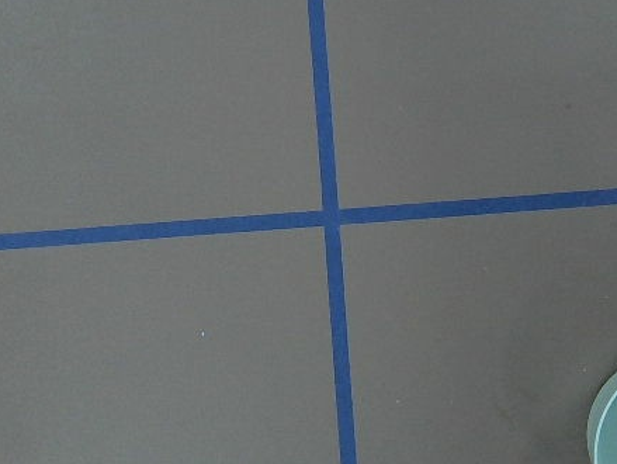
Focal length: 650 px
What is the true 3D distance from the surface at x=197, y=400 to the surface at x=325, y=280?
around 11.2 centimetres
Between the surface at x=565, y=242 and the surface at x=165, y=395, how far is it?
around 27.4 centimetres
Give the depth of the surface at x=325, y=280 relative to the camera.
around 41.9 centimetres
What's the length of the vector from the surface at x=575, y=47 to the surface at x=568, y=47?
around 0.5 centimetres
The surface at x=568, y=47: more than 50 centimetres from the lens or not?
nope
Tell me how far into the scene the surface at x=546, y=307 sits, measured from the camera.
around 40.9 centimetres
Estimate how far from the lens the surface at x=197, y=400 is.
around 42.6 centimetres
